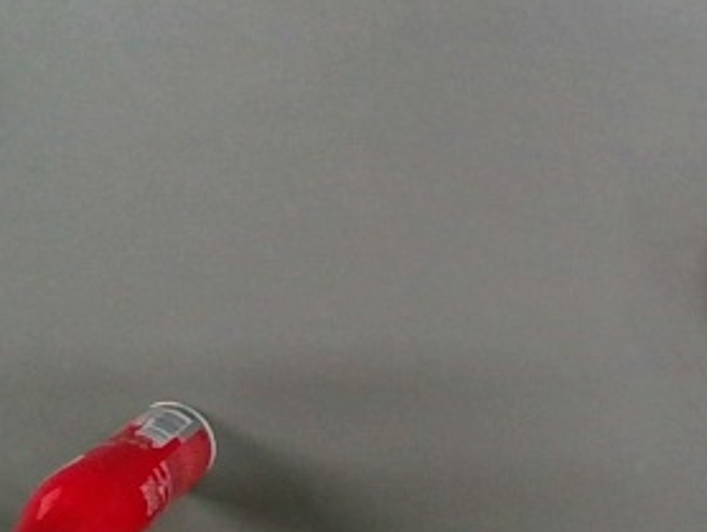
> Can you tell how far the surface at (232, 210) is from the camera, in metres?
0.570
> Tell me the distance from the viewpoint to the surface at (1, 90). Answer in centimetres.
58.8
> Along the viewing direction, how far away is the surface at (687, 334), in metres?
0.523
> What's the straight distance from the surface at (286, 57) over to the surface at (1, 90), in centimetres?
16.4
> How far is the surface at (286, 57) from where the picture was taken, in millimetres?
546
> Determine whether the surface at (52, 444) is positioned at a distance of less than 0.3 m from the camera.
no
